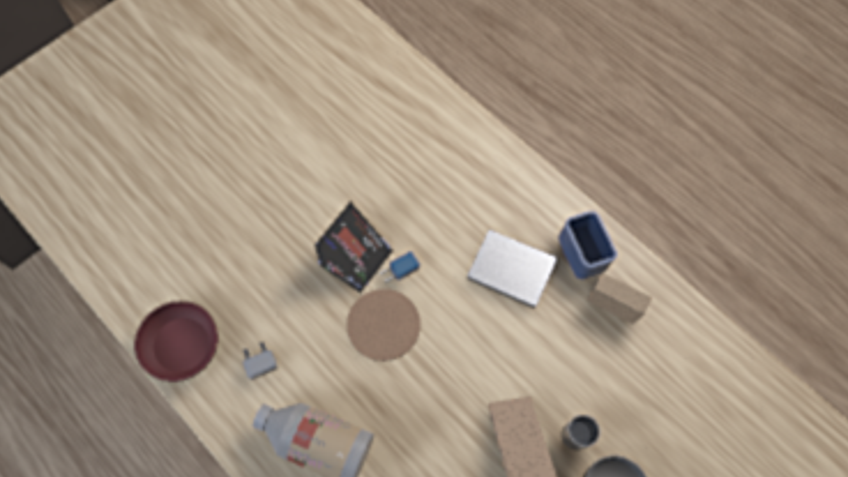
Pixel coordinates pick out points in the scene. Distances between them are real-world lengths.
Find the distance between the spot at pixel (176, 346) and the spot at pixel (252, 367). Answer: Approximately 10.8 centimetres
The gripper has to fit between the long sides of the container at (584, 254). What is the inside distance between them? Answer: Approximately 4.1 centimetres
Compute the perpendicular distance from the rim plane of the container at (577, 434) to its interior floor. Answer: Approximately 3.9 centimetres
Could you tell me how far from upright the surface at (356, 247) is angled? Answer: Approximately 42°
